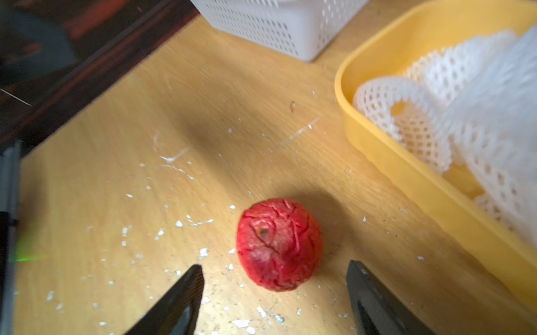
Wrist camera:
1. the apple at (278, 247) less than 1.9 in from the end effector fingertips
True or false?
True.
